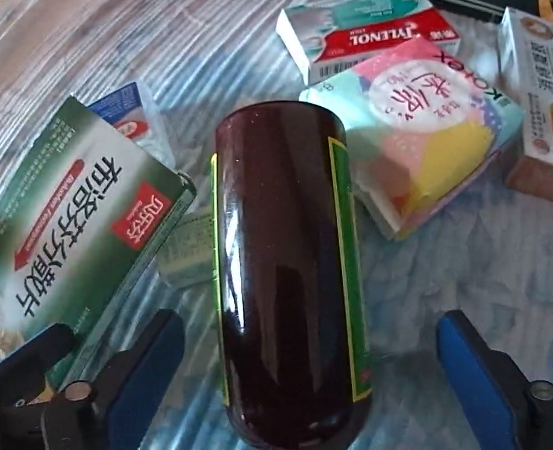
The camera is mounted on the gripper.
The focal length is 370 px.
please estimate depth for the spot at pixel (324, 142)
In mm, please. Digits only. 115
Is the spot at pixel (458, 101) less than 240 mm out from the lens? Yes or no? yes
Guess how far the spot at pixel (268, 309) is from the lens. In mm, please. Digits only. 104
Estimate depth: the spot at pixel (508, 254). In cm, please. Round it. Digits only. 15
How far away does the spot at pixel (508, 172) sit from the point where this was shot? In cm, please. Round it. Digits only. 16
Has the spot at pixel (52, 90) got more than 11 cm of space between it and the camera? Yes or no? yes
